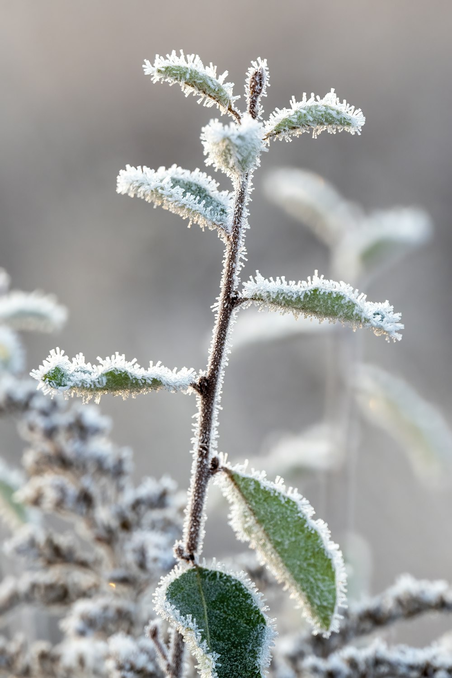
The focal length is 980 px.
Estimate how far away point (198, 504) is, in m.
0.152
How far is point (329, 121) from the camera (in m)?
0.149
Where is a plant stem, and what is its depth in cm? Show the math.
Location: (215, 377)
Edge pixels: (188, 558), (244, 176)
Apparent size = sqrt((244 - 188)^2 + (558 - 176)^2) = 386 px
Real size: about 6.0 cm
Distance = focal length * real size / apparent size = 980 * 6.0 / 386 = 15.2 cm
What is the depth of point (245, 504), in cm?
15.4
